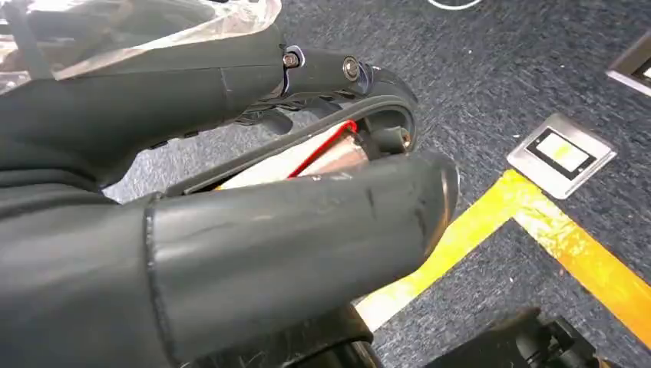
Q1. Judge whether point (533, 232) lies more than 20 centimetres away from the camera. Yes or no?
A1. Yes

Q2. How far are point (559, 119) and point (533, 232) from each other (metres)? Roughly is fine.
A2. 0.17

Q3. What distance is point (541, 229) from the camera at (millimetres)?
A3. 453

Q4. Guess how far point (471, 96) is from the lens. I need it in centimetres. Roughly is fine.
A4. 54

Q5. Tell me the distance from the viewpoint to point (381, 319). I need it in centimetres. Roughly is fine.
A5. 52

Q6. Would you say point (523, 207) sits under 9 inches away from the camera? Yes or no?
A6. No

